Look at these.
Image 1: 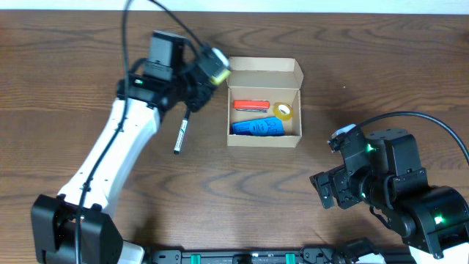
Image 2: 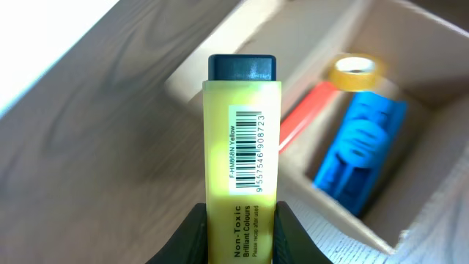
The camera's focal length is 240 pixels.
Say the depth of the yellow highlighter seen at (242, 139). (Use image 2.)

Estimated at 77 millimetres.

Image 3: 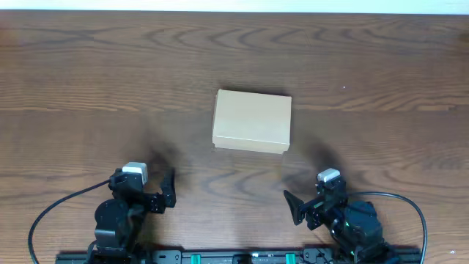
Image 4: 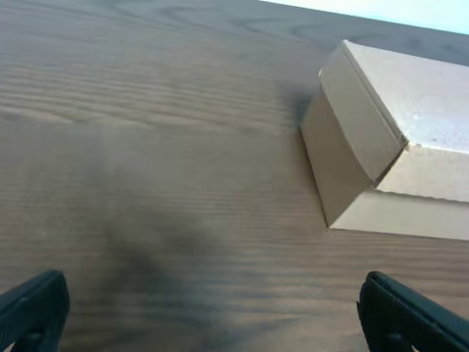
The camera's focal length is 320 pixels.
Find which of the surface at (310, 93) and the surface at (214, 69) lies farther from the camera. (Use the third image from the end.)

I'd go with the surface at (310, 93).

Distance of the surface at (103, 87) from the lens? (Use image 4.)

It's about 321 millimetres away.

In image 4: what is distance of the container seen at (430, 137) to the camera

207 millimetres.

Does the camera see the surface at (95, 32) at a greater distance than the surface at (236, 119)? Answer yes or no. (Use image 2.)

Yes.

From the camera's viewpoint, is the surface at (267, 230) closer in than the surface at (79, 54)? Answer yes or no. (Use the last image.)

Yes.

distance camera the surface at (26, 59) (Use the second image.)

The depth is 354 millimetres.

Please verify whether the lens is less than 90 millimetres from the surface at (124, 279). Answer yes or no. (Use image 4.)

No.

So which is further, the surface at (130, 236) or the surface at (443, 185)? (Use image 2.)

I think the surface at (130, 236).

